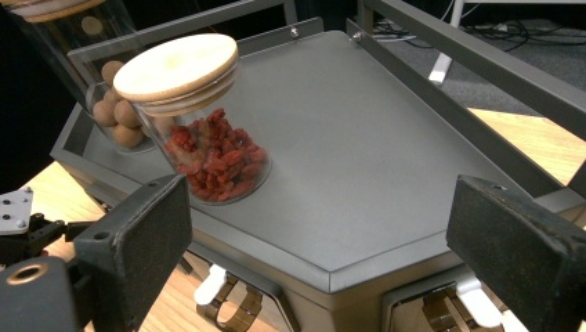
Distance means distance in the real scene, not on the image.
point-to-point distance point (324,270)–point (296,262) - 13 mm
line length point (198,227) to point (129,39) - 147 mm
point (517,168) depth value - 164 mm
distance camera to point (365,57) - 299 mm
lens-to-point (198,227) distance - 161 mm
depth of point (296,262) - 137 mm
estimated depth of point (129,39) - 210 mm
